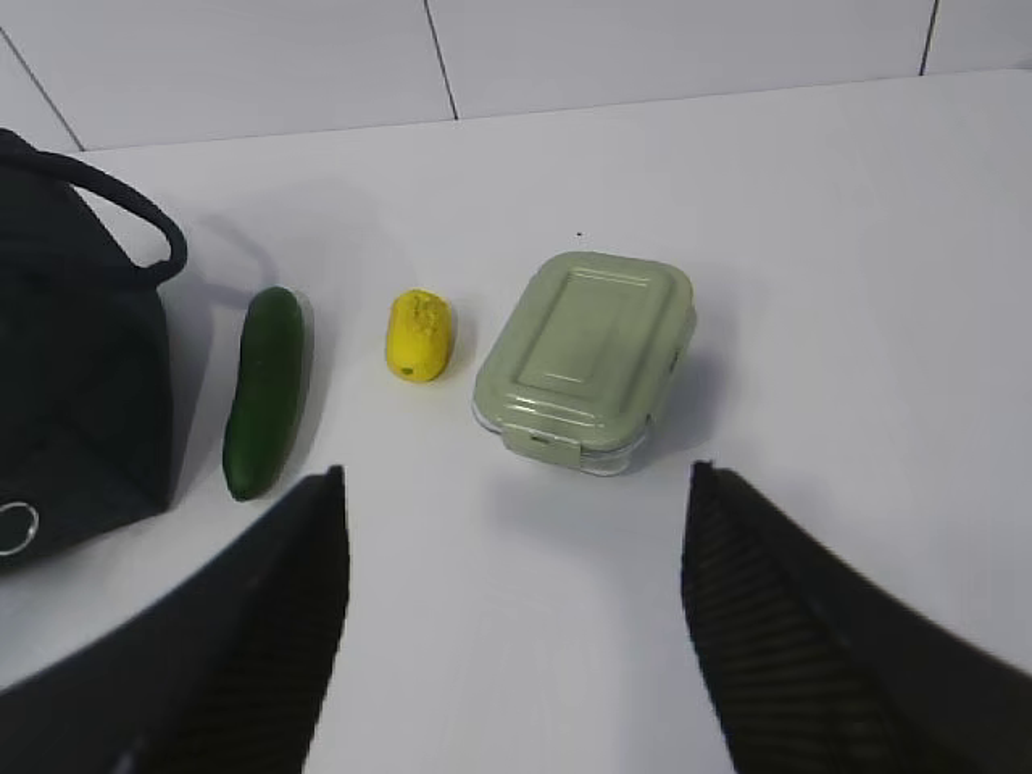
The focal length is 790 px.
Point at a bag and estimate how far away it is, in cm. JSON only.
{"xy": [84, 337], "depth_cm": 43.9}
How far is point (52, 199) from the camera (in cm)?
47.3
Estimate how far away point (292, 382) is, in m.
0.522
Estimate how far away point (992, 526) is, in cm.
39.7
